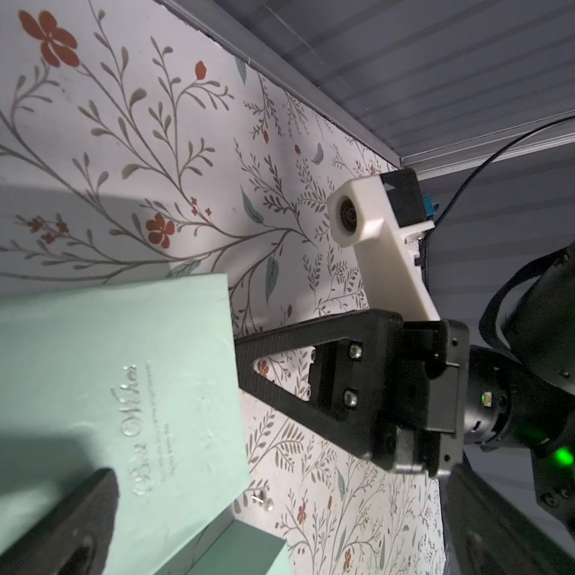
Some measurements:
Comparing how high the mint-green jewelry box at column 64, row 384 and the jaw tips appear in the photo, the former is higher.
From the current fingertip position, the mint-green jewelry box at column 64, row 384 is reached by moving 59 millimetres left, 27 millimetres up and 8 millimetres forward.
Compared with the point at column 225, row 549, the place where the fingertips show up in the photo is higher.
